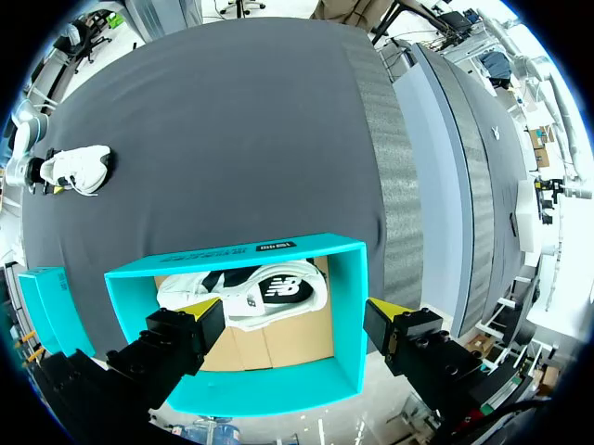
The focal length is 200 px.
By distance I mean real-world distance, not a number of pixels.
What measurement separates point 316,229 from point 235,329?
258 millimetres

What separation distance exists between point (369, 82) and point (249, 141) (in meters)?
0.352

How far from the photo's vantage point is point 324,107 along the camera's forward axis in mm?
357

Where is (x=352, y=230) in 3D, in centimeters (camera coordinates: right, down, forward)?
(11.2, 0.6, 37.7)

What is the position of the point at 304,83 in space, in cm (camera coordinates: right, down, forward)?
(2.1, -31.5, 34.7)

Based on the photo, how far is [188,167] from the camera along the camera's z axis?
12.48 inches

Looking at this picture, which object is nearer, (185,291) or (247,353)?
(185,291)

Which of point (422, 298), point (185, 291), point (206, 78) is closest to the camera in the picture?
point (185, 291)

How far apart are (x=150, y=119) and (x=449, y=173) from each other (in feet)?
3.053

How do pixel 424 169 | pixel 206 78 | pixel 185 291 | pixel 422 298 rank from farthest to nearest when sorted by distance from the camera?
pixel 422 298, pixel 424 169, pixel 206 78, pixel 185 291

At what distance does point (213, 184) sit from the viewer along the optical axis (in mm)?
328

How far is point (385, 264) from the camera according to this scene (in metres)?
0.399

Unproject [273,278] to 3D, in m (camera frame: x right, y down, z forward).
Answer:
(-0.035, 0.082, 0.303)

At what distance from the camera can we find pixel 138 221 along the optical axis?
0.302 metres

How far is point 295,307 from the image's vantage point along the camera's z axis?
0.277 m

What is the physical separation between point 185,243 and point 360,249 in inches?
11.76

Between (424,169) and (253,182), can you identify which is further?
(424,169)

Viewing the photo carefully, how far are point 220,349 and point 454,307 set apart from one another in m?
0.853

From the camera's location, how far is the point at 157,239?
311mm

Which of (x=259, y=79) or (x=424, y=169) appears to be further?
(x=424, y=169)

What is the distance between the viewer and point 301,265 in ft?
0.920

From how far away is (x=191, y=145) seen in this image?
1.033 ft

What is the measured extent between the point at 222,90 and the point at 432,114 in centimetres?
74.8
